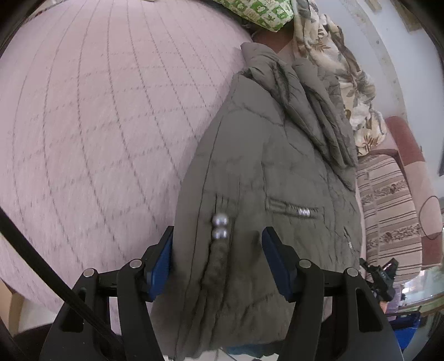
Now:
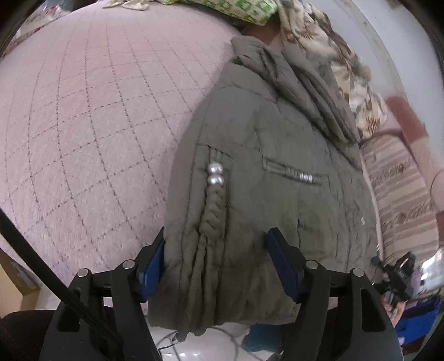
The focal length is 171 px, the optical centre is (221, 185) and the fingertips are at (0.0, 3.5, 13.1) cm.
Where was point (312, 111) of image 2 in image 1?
[317, 137]
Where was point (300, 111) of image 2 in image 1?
[305, 135]
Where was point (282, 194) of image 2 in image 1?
[280, 231]
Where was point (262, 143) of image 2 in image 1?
[268, 181]
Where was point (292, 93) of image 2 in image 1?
[301, 118]
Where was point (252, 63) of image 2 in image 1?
[263, 78]
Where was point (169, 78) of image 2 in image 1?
[173, 91]
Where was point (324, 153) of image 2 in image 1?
[323, 181]
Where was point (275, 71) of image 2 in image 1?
[288, 92]
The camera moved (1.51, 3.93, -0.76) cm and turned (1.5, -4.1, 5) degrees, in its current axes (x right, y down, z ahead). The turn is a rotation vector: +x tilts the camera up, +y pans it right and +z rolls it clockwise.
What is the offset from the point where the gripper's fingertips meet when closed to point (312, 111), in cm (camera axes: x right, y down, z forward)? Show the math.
Match in image 1: (317, 137)
Lens distortion: too large to triangulate
Depth ≈ 25.2 cm
Right of the camera ≈ 16.2 cm
Down from the camera ≈ -13.3 cm
Offset = (right, down, depth) − fingertips = (16.2, -13.3, 25.2) − (0.0, 3.5, 13.1) = (16.2, -16.8, 12.1) cm
Between the fingers? no
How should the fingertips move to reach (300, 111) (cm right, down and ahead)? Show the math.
Match in image 1: (305, 135)
Lens distortion: too large to triangulate
Depth ≈ 25.8 cm
Right of the camera ≈ 14.1 cm
Down from the camera ≈ -13.2 cm
Offset = (right, down, depth) − fingertips = (14.1, -13.2, 25.8) − (0.0, 3.5, 13.1) = (14.1, -16.7, 12.7) cm
Between the fingers? no
